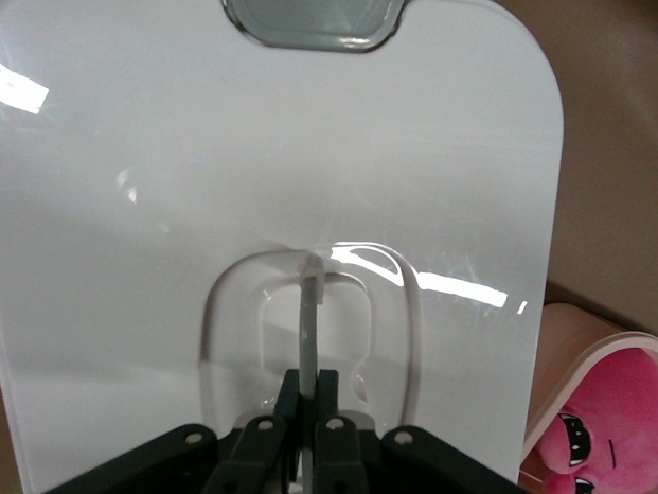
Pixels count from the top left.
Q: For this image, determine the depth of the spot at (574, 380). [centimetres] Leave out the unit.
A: 38.7
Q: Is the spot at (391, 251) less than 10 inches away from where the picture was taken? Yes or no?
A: yes
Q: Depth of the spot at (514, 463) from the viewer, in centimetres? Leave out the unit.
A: 21.6
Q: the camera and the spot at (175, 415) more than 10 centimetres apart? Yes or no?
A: yes
